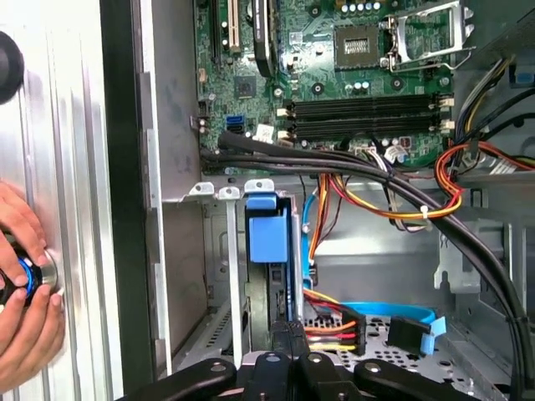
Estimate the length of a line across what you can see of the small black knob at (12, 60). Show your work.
Real size ~ 6.3 cm
Edges: (12, 39), (12, 97)
Size in the image = 97 - 39 = 58 px
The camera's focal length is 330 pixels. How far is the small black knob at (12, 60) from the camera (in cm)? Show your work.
Depth = focal length * real size / size in the image = 330 * 6.3 / 58 = 35.8 cm
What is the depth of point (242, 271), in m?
0.203
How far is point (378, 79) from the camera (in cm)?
31.5
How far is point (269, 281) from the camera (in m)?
0.198
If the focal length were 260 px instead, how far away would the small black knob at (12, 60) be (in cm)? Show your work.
Depth = focal length * real size / size in the image = 260 * 6.3 / 58 = 28.2 cm
